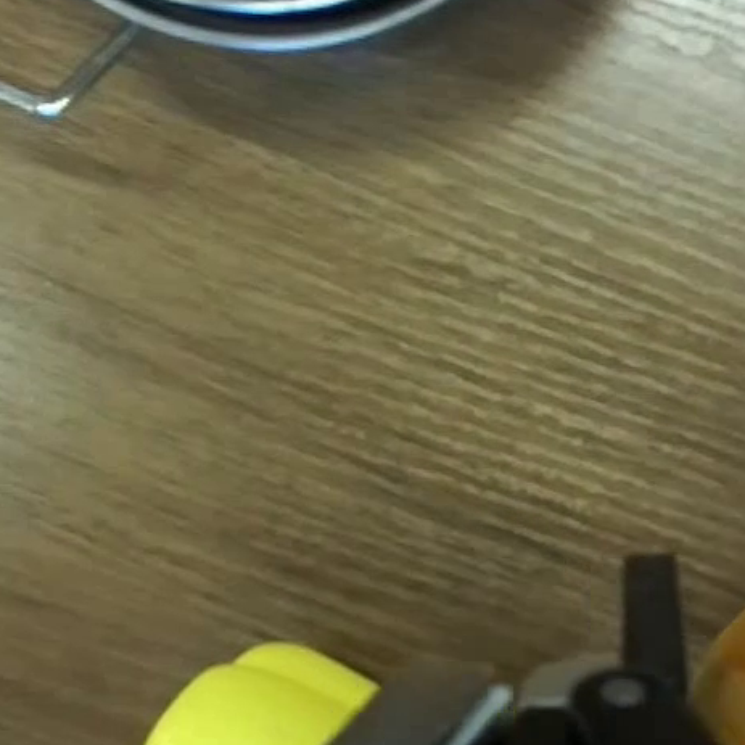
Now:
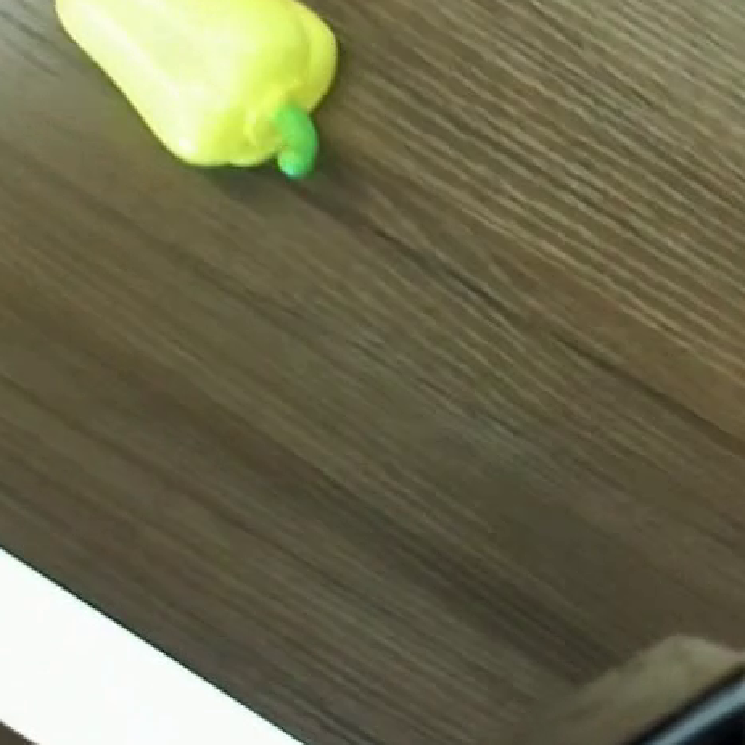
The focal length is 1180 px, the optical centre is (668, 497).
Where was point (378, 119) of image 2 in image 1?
out of view
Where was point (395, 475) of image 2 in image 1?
out of view
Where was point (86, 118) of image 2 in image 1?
out of view
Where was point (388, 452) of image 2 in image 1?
out of view
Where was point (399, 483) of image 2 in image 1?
out of view
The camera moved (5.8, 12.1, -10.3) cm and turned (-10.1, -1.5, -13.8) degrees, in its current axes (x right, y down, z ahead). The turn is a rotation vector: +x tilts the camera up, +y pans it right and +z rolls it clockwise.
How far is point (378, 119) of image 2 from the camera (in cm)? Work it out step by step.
Match in image 1: out of view, so can't triangulate
Depth ~ 32.1 cm
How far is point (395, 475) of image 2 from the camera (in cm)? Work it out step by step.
Match in image 1: out of view, so can't triangulate
Depth ~ 34.9 cm
